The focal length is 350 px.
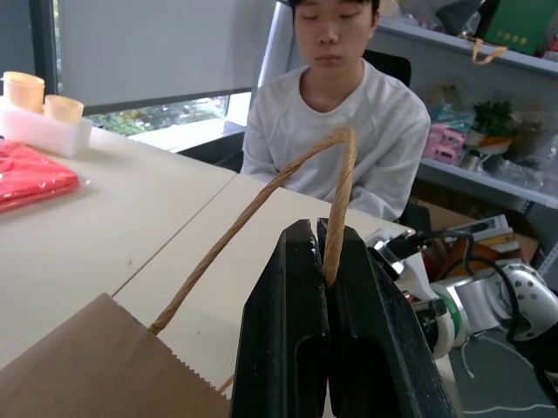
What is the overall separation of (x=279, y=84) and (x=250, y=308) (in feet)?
2.860

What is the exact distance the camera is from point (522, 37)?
1.208 metres

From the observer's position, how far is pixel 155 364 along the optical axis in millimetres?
102

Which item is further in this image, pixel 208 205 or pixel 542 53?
pixel 542 53

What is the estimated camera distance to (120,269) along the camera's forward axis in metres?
0.392

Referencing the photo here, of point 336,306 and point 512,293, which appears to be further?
point 512,293

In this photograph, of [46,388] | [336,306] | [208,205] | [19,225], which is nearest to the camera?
[336,306]

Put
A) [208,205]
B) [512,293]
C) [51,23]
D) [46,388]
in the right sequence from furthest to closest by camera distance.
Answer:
[51,23], [208,205], [512,293], [46,388]

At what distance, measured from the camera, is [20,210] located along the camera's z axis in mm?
436

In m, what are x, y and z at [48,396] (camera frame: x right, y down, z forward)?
(-0.065, 0.053, 0.097)

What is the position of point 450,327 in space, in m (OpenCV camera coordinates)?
(0.152, 0.103, 0.298)

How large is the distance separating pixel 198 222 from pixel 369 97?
0.520 metres

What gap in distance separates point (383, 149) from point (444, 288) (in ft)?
1.733

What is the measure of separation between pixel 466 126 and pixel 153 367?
155.5cm

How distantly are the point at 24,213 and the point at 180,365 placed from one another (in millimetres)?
441

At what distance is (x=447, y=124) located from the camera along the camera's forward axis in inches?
54.09

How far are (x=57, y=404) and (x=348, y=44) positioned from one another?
74.5 centimetres

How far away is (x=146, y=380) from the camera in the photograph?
0.315 feet

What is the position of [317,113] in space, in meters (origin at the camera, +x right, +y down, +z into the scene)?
(0.098, -0.237, 0.829)

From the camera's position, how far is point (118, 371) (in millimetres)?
98

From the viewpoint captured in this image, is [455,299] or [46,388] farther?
[455,299]

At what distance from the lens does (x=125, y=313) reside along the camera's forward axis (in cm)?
12.3

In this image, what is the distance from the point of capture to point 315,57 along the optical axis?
72.0 centimetres
